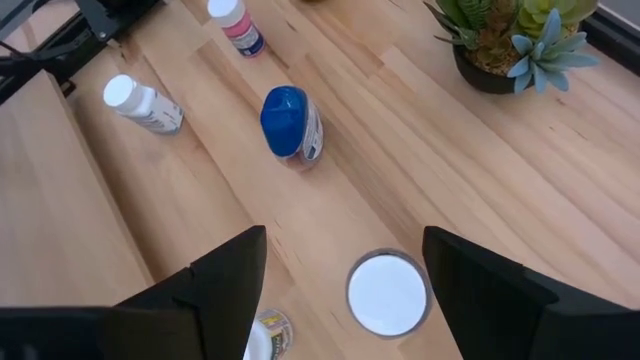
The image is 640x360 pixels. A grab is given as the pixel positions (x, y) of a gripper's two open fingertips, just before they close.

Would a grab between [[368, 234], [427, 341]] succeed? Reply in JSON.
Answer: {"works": true}

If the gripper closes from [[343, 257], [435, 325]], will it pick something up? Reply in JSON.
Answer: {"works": true}

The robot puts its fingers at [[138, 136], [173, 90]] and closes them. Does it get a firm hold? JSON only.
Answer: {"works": false, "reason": "slips"}

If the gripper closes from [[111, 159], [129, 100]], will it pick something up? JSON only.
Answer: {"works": false, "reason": "finger_hits_object"}

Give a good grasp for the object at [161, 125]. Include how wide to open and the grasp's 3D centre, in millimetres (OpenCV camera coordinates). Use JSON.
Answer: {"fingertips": [[124, 126], [156, 81]], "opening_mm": 66, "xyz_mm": [-211, -96, 387]}

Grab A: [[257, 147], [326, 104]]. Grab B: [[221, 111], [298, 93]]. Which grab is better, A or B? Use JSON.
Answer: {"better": "A", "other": "finger_hits_object"}

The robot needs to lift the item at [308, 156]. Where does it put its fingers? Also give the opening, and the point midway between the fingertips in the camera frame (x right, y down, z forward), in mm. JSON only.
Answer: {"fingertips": [[260, 132], [322, 123]], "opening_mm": 63, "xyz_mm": [-25, -54, 317]}

